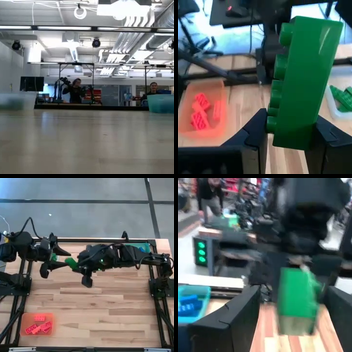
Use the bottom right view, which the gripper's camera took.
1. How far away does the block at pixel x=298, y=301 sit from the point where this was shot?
3.7 inches
